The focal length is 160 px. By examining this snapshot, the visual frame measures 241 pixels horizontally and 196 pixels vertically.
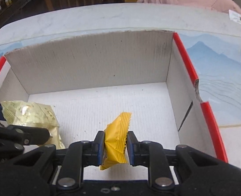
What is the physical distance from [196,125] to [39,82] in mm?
262

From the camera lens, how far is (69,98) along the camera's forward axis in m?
0.29

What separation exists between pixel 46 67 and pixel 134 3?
1.396 ft

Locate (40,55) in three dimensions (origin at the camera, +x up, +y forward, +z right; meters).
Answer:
(0.067, 0.230, -0.124)

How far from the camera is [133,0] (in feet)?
5.43

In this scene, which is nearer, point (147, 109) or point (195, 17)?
point (147, 109)

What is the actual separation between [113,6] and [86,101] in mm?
400

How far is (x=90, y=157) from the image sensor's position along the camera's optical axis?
0.09m

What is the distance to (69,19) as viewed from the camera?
0.48 meters

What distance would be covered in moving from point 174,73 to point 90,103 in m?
0.14

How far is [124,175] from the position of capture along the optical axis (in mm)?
204

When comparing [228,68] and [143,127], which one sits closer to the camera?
[143,127]

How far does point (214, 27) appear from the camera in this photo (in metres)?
0.41

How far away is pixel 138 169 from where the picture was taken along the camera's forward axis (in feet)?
0.68

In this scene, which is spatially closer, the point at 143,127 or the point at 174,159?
the point at 174,159

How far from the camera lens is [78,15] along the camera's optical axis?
0.49 metres

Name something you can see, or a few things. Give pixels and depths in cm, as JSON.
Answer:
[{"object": "pale packet", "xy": [35, 116], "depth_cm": 15.4}, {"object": "small yellow snack packet", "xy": [117, 140], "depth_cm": 13.9}, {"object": "open cardboard box", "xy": [97, 56], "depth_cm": 24.3}]

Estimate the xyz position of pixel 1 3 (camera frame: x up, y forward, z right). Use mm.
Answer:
(1709, 2042, -2160)
